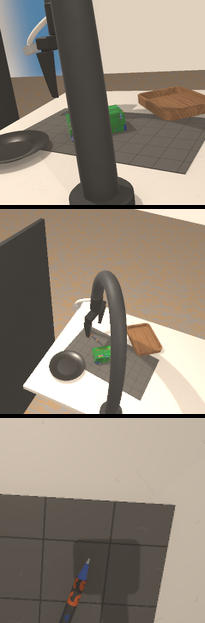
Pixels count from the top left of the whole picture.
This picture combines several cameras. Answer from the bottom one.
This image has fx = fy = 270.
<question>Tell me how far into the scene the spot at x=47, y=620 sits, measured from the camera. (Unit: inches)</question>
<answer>Around 7.1 in.</answer>
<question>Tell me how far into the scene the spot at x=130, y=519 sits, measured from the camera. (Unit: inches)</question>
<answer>Around 7.0 in.</answer>
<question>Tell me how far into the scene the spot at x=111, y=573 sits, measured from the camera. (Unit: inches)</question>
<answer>Around 7.2 in.</answer>
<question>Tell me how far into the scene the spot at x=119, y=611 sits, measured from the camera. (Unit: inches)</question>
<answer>Around 7.4 in.</answer>
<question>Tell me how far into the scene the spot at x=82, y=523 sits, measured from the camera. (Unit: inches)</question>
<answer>Around 6.8 in.</answer>
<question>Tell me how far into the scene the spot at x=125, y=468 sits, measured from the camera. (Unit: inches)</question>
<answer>Around 6.9 in.</answer>
